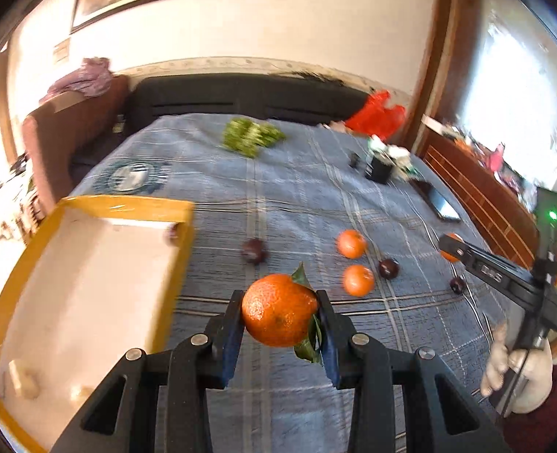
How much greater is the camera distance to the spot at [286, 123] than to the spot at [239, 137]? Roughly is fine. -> It's 13 cm farther away.
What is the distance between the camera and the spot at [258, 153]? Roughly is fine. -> 45 cm, roughly.
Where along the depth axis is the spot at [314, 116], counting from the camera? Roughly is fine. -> 137 cm from the camera.
